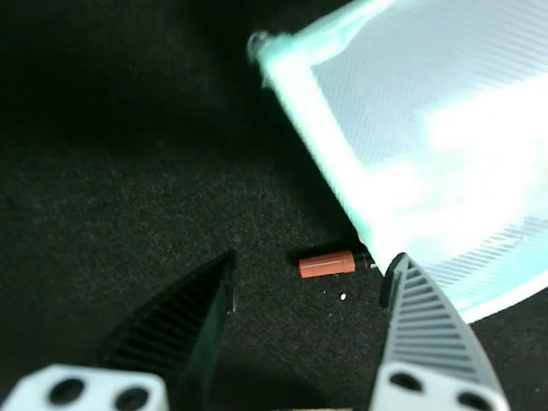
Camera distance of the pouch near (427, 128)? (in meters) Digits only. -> 0.160
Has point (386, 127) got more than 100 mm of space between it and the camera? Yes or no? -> yes
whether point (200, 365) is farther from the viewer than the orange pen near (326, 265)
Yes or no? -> no
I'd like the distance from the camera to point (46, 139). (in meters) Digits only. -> 0.169
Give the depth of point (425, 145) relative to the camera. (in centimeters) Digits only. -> 16.3
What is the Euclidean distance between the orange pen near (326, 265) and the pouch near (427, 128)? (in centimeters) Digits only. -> 7.5
